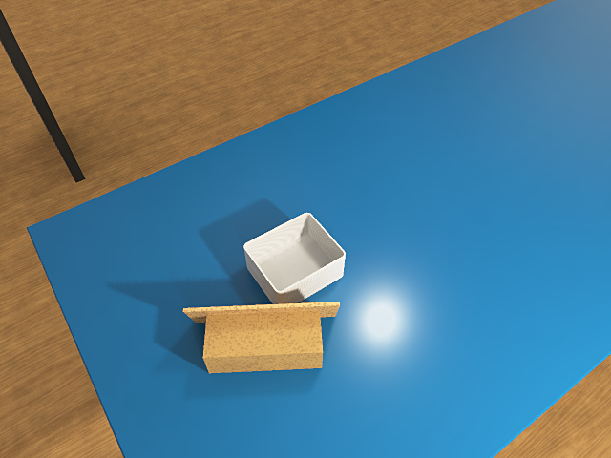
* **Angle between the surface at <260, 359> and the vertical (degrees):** 2
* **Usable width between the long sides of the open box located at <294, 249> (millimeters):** 84
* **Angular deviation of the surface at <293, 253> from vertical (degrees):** 90
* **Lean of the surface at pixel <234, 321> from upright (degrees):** 90
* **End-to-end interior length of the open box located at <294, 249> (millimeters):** 100
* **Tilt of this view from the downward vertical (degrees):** 39
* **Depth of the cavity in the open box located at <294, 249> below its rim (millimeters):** 45
